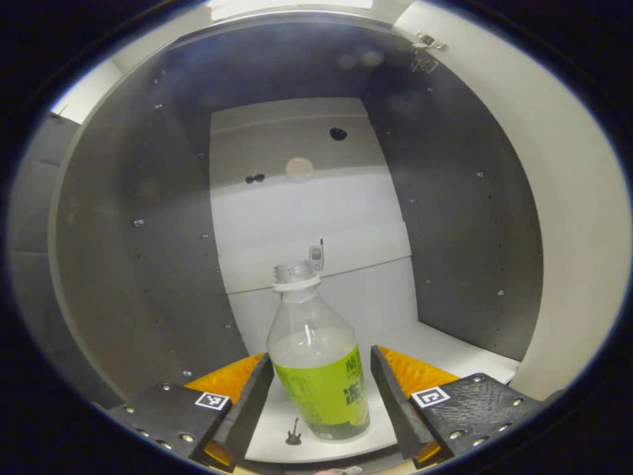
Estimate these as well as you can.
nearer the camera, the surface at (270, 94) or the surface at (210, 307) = the surface at (210, 307)
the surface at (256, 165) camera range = 386 millimetres
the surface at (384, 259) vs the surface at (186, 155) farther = the surface at (384, 259)
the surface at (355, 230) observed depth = 398 millimetres
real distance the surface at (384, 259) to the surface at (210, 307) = 326 millimetres
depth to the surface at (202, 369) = 172 millimetres
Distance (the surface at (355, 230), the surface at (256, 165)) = 244 millimetres
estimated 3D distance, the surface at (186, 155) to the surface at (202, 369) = 345 millimetres
